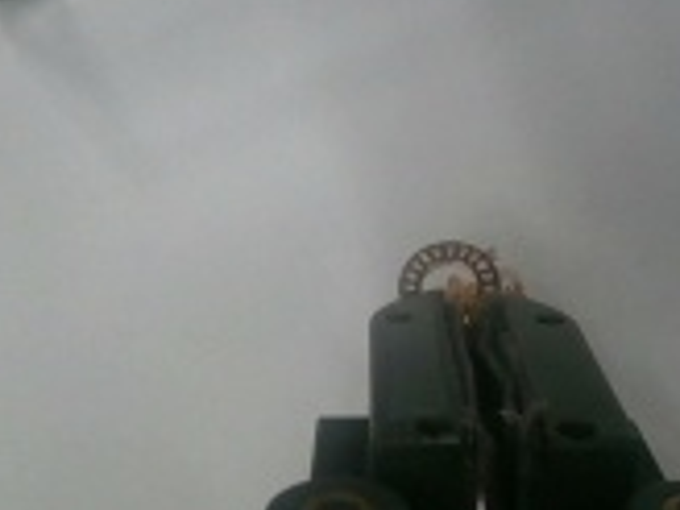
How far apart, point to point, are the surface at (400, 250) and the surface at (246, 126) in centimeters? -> 3.1
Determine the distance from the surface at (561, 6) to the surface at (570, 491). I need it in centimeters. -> 9.4
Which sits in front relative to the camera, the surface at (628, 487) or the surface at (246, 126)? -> surface at (628, 487)
